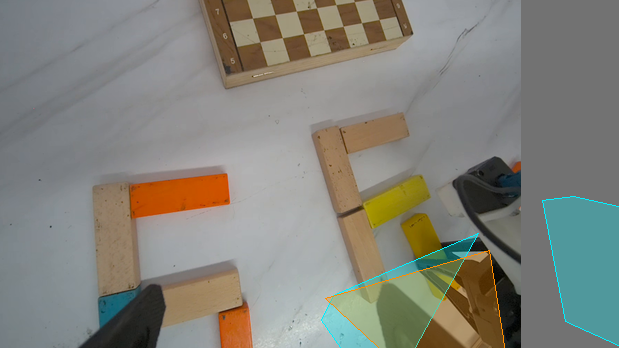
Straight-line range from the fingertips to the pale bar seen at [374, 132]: 23.6 cm.
